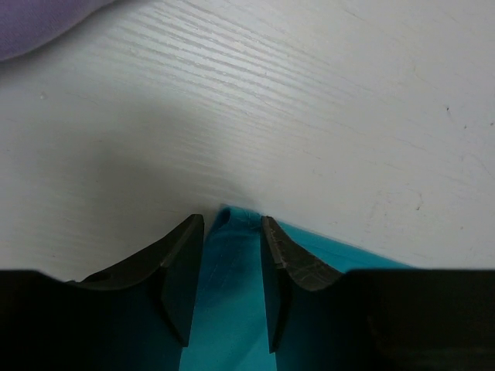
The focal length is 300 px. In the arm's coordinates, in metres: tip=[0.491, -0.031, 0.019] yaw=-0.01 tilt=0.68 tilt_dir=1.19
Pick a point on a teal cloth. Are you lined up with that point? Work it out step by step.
Teal cloth: pixel (229, 338)
Spot straight below the gripper: (228, 218)
Gap right in the picture ≈ 0.001 m
Gap up in the picture ≈ -0.077 m
Picture right, in the arm's axes = (cos(yaw), sin(yaw)) = (cos(-0.01), sin(-0.01)) = (1.000, -0.010)
Picture up, in the arm's axes = (-sin(yaw), cos(yaw)) = (0.010, 1.000)
Move = gap right * picture right + gap up * picture up = 0.001 * (1.000, -0.010) + (-0.077) * (0.010, 1.000) = (0.000, -0.077) m
Goal = tip + move = (0.491, -0.031) + (0.000, -0.077) = (0.491, -0.108) m
Distance to move = sqrt(0.000^2 + (-0.077)^2) = 0.077 m
Lined up (within 0.02 m)? 0.077 >= 0.02, so no
